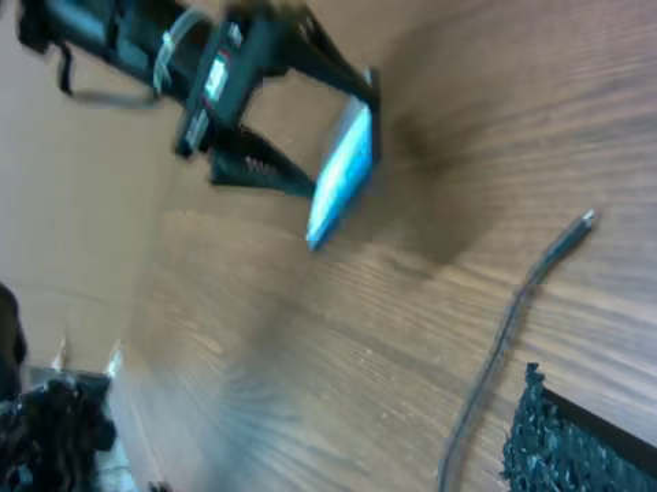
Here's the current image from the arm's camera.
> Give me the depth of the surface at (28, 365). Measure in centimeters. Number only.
30.3
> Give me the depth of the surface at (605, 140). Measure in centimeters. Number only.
25.8
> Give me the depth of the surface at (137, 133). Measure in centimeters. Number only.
89.9
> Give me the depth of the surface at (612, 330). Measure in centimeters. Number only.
22.9
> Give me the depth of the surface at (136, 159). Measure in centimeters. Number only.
90.6
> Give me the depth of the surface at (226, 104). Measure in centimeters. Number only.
25.6
